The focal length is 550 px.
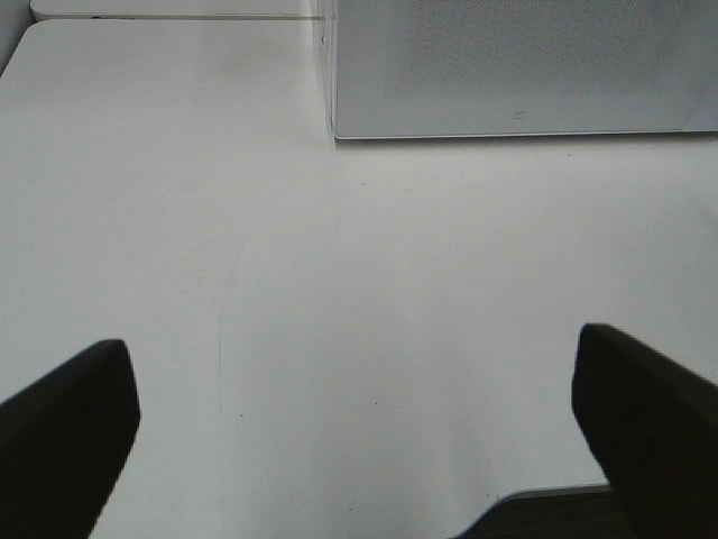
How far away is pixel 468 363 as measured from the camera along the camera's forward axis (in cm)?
40.2

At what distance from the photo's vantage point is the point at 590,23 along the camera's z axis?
0.469 meters

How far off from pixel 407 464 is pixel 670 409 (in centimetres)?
28.8

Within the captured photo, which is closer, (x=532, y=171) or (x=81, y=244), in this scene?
(x=81, y=244)

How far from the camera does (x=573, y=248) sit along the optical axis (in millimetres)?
476

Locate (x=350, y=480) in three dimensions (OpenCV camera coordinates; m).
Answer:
(-0.004, 0.146, 0.347)

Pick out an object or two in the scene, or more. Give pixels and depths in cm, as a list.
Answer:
- microwave (516, 67): 49.5 cm

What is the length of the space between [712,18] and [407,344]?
383 mm

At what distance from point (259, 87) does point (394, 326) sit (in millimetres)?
327

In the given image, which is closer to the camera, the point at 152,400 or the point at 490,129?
the point at 152,400

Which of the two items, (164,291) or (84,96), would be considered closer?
(164,291)

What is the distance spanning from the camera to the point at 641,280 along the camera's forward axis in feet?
1.498

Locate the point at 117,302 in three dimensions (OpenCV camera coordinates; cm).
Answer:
(-18.1, 4.4, 42.2)

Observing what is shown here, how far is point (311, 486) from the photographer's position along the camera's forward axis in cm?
34.3

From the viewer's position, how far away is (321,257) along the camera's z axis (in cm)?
45.8

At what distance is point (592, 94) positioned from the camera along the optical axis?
1.720ft

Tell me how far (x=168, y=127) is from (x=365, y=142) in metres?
0.196

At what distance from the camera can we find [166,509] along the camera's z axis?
1.088 ft
